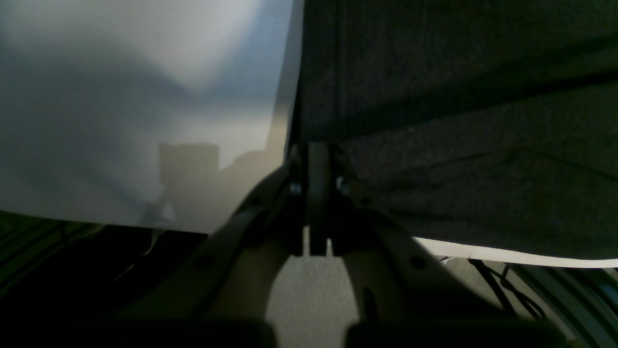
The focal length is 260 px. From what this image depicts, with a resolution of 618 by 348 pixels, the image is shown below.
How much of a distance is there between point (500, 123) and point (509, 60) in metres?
0.042

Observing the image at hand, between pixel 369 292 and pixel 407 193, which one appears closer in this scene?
pixel 369 292

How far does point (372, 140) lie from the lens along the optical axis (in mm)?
197

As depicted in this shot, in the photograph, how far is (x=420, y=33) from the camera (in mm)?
174

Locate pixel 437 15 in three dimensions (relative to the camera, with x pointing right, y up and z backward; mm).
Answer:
(81, 106, -171)

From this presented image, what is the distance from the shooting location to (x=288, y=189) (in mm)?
92

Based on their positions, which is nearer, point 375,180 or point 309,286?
point 375,180

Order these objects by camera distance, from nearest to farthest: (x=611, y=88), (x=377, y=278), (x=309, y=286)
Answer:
1. (x=377, y=278)
2. (x=611, y=88)
3. (x=309, y=286)

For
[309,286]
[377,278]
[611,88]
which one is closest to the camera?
[377,278]

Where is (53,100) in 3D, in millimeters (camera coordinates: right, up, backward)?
(-205, 60, -203)

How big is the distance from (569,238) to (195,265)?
11.84 inches

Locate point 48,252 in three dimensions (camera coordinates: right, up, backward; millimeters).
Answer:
(-471, -134, -455)

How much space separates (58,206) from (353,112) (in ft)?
0.884

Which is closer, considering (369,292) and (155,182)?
(369,292)

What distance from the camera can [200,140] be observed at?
0.206 m

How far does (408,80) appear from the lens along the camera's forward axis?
18.3 centimetres

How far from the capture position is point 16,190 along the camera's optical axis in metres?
0.227

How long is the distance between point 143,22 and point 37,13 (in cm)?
7.9

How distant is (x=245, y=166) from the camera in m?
0.209

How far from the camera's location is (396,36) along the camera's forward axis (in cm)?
17.5

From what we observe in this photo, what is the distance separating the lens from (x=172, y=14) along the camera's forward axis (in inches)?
7.09

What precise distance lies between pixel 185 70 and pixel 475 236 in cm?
26.8

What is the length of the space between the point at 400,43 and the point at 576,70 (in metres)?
0.123
